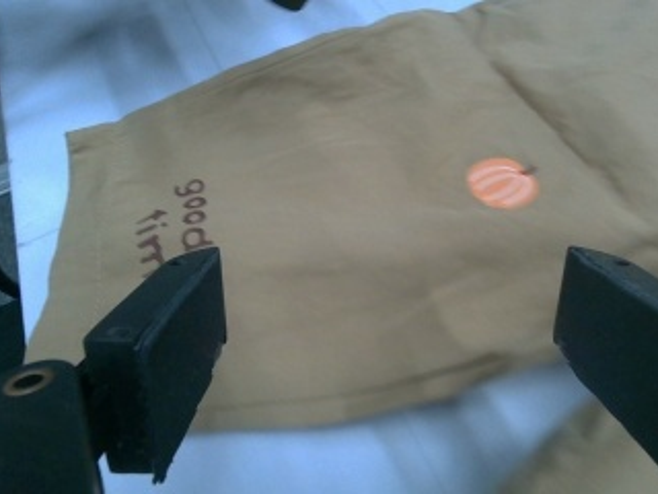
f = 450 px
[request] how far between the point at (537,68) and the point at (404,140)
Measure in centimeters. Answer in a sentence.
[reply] The distance separating the point at (537,68) and the point at (404,140) is roughly 7.6 cm.
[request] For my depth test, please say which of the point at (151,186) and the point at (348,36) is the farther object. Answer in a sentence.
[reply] Of the point at (151,186) and the point at (348,36), the one sitting further away is the point at (348,36).
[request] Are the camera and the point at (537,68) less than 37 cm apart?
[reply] Yes.
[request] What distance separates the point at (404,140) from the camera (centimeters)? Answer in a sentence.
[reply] From the lens, the point at (404,140) is about 19.3 cm away.
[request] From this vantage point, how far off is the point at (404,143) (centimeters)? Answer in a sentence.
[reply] The estimated depth of the point at (404,143) from the camera is 19.2 cm.
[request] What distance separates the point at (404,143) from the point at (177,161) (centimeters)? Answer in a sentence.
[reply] Going straight from the point at (404,143) to the point at (177,161) covers 9.9 cm.
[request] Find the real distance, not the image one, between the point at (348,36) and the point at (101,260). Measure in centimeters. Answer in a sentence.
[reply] Going straight from the point at (348,36) to the point at (101,260) covers 15.7 cm.
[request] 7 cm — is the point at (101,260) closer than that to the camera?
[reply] No.
